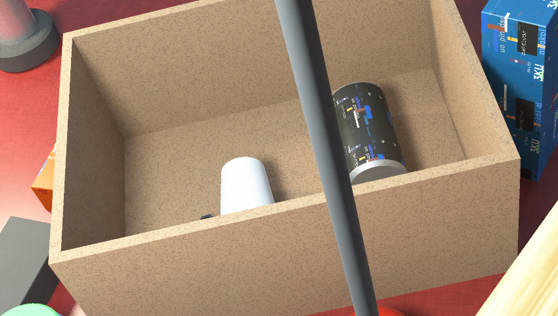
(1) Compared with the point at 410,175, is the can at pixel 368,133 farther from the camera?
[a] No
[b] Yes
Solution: [b] Yes
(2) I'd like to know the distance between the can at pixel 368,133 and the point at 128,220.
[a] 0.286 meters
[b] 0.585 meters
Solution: [a] 0.286 meters
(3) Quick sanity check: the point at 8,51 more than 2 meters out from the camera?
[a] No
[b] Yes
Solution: [a] No
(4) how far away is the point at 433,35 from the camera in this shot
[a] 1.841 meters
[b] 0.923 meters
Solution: [b] 0.923 meters
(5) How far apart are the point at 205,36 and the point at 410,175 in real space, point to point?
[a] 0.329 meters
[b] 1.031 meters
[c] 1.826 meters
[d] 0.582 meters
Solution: [a] 0.329 meters
